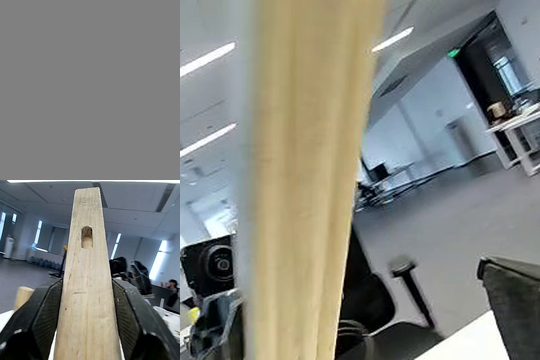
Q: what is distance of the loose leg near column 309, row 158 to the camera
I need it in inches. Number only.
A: 4.5
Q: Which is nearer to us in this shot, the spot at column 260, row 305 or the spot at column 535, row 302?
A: spot at column 535, row 302
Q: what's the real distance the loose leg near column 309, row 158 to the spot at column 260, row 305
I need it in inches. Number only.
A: 2.3
